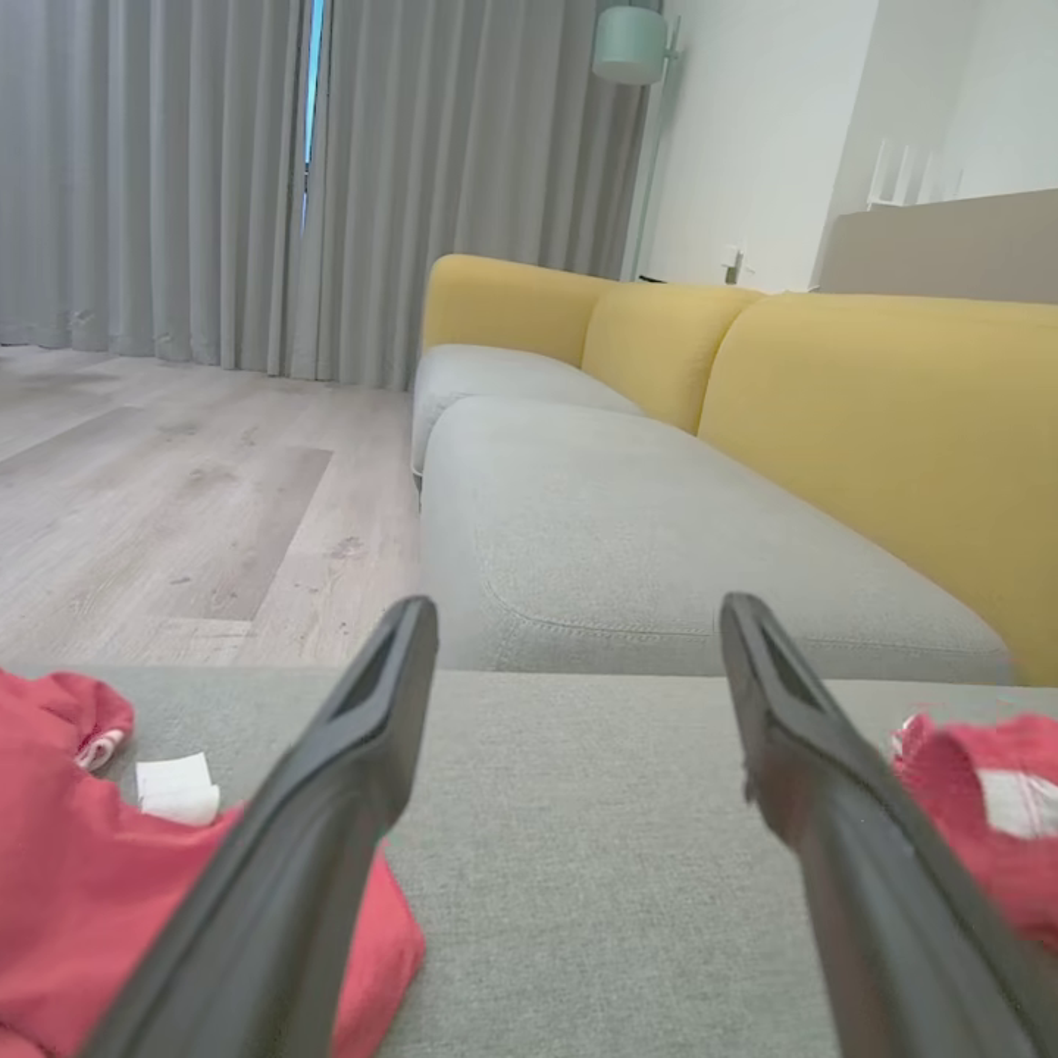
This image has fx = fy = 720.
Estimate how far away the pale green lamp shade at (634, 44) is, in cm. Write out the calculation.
Real span ≈ 29.6 cm
Endpoints: (592, 43), (668, 46)
Apparent span = √((668 − 592)² + (46 − 43)²) = 76 px
Distance = focal length × real span ÷ apparent span = 720 × 29.6 ÷ 76 = 280.4 cm
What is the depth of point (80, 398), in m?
2.32
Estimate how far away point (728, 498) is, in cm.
92.6
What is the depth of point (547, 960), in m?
0.23
